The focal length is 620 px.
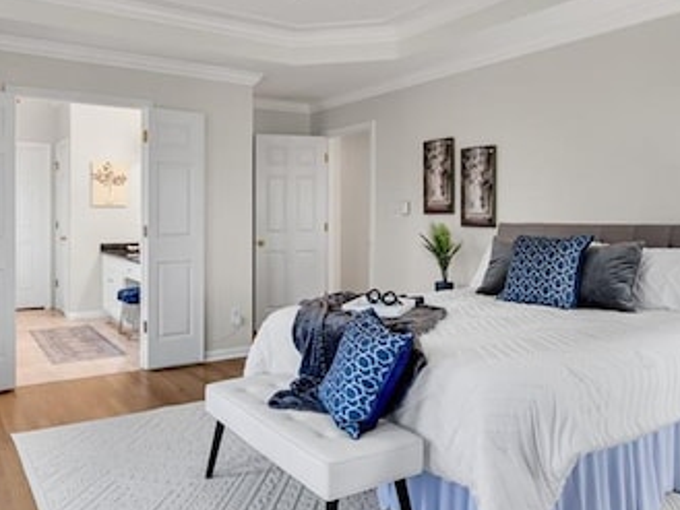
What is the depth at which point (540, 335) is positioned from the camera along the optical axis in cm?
274

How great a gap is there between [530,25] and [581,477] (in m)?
2.97

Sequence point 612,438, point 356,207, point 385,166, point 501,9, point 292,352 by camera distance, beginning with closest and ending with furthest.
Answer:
point 612,438
point 292,352
point 501,9
point 385,166
point 356,207

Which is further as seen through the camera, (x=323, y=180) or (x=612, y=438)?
(x=323, y=180)

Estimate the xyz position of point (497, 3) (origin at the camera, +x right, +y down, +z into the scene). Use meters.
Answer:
(1.03, -1.67, 4.10)

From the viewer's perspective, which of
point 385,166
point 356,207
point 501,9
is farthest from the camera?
point 356,207

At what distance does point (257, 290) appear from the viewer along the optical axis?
625 cm

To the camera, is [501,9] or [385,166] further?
[385,166]

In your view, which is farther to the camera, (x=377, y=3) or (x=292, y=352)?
(x=377, y=3)

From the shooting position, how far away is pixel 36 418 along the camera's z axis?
384 centimetres

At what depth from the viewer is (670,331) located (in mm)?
2897

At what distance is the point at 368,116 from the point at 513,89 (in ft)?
5.76

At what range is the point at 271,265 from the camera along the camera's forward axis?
631cm

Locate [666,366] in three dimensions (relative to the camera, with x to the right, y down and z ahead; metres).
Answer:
(1.34, 0.45, 2.72)

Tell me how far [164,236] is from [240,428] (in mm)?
2723

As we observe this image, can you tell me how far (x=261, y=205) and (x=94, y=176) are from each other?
249 centimetres

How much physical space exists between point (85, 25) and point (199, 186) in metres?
1.58

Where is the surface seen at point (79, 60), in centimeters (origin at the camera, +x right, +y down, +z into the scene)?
(-199, -148, 452)

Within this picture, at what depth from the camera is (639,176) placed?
3.98 m

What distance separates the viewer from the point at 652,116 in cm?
389

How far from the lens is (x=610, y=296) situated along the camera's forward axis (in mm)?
3457

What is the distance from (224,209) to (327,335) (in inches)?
111

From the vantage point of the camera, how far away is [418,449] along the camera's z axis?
232 cm
